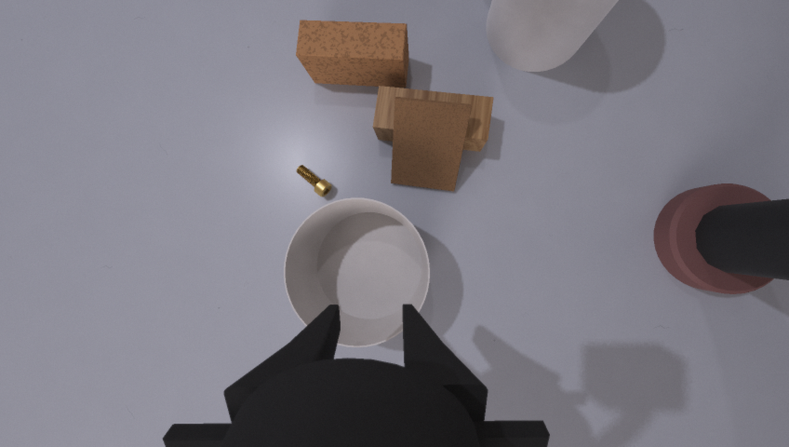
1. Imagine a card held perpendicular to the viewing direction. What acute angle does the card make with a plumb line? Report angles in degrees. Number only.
84
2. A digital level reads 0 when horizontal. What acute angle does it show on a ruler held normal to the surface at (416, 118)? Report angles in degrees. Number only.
48
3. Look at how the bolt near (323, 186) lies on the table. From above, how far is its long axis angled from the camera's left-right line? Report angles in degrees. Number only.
40
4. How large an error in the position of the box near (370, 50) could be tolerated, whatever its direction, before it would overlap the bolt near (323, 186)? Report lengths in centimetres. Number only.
8.4
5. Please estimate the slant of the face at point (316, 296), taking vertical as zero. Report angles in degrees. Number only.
8
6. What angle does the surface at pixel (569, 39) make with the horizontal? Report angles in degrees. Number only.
90
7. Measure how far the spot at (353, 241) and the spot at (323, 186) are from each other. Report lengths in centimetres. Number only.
5.8
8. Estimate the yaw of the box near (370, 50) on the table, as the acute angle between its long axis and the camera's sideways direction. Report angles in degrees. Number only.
6
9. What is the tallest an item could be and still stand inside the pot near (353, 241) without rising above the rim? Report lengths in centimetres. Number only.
5.7
